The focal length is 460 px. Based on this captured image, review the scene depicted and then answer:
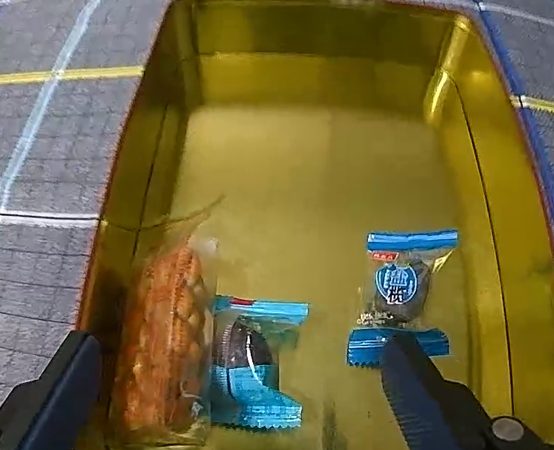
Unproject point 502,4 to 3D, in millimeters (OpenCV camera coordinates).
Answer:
(195, -184, 318)

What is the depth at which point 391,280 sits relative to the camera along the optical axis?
0.597ft

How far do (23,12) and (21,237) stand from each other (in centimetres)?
22.4

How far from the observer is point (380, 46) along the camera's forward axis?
10.08 inches

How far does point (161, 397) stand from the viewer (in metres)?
0.149

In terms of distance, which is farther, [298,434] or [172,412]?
[298,434]

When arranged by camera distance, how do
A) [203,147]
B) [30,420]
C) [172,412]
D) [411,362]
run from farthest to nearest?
[203,147], [172,412], [411,362], [30,420]

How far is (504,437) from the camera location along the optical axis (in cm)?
7.2

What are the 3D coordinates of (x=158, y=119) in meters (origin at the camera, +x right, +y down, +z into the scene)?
(-0.060, -0.054, 0.223)

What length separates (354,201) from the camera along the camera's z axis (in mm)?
224

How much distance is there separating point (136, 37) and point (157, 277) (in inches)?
7.62

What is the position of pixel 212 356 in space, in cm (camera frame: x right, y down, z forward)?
(-2.4, 4.9, 16.2)

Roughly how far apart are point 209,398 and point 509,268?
145 millimetres

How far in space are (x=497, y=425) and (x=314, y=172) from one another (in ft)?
0.560

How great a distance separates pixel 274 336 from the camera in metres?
0.167

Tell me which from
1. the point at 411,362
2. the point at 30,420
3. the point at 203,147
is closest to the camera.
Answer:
the point at 30,420

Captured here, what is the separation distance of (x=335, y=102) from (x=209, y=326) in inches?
5.98

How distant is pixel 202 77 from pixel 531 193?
194 millimetres

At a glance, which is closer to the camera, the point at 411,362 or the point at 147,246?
the point at 411,362

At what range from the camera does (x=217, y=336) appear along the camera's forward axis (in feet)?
0.545

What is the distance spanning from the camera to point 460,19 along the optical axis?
0.741 ft

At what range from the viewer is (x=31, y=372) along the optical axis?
17.6cm

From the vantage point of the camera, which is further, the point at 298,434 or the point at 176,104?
the point at 176,104
